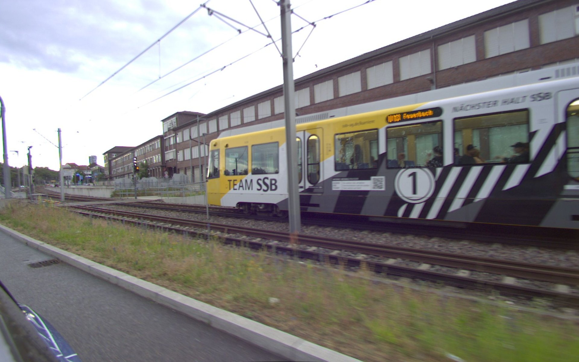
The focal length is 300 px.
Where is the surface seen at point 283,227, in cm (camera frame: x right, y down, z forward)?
(-4, 166, 1091)

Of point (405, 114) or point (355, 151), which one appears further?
point (355, 151)

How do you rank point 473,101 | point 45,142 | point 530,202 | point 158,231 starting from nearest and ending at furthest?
point 530,202
point 473,101
point 158,231
point 45,142

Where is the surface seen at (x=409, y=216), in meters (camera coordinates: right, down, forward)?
(3.33, 0.95, 8.04)

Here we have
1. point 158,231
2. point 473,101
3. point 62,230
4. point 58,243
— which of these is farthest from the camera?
point 158,231

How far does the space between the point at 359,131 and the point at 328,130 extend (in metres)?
1.08

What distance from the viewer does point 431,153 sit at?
776 centimetres

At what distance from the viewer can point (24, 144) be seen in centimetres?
2951

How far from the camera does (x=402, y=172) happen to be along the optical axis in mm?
8109

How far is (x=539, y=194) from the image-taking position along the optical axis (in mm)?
6259

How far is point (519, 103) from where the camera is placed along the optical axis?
256 inches

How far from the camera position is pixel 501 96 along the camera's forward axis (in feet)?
22.1

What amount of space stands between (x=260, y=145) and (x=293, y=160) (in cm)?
231

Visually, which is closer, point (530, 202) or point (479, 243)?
point (530, 202)

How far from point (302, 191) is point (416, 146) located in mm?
4174

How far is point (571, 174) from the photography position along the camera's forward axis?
5957mm

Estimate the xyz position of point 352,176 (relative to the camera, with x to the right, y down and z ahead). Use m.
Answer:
(2.04, -0.10, 9.08)

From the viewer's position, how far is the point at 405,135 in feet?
34.0

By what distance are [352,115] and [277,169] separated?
474cm

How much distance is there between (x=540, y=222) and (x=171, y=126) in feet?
268

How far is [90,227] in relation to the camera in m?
9.67

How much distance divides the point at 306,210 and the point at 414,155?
4.15m
